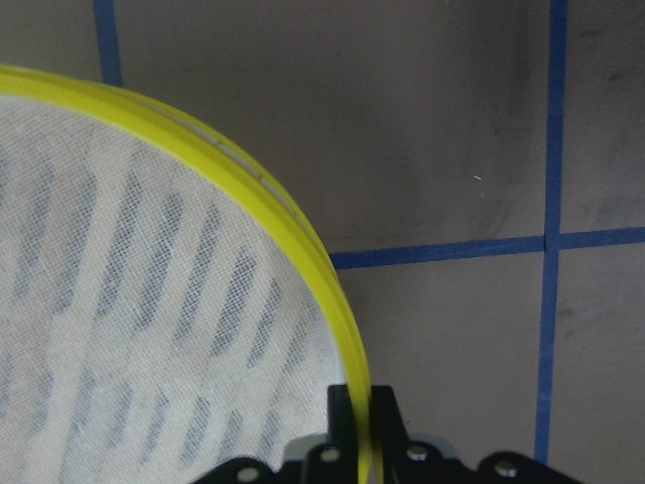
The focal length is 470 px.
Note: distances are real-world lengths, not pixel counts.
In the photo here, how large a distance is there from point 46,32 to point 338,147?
0.515 ft

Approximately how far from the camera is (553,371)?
0.992ft

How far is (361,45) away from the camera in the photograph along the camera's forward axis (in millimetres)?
249

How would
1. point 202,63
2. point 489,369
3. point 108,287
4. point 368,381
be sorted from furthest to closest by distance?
point 489,369
point 202,63
point 108,287
point 368,381

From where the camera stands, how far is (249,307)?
0.169 metres

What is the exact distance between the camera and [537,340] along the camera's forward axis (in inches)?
11.67

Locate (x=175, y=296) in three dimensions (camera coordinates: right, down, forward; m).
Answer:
(-0.055, 0.021, 0.168)

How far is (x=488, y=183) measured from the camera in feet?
0.894

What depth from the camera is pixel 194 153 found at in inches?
4.63

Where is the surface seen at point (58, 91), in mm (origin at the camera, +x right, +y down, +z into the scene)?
(-66, -36, 114)

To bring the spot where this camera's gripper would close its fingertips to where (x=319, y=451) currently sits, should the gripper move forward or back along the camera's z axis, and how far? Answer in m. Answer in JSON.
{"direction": "back", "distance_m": 0.046}

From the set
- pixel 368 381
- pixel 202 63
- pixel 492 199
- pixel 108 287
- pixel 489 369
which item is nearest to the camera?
pixel 368 381

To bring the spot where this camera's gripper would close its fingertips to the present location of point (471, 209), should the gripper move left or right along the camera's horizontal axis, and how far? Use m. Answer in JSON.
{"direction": "right", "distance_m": 0.073}

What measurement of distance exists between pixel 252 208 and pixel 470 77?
0.187 m

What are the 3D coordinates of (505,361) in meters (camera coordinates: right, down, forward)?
(0.113, 0.078, 0.297)

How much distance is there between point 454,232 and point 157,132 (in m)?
0.199

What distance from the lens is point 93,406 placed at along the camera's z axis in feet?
0.577

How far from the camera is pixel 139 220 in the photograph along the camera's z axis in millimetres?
160

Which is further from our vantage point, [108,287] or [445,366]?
[445,366]

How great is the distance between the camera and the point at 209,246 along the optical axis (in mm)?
163

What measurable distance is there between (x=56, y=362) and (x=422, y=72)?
22.1 centimetres

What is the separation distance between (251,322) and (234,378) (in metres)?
0.024

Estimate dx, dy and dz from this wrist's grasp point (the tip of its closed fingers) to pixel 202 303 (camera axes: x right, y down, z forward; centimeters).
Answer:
(-5.7, -3.7, 1.0)

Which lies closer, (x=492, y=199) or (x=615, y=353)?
(x=492, y=199)

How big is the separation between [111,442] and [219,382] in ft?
0.162

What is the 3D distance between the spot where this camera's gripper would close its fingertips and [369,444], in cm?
1.4

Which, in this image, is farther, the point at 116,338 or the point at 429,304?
the point at 429,304
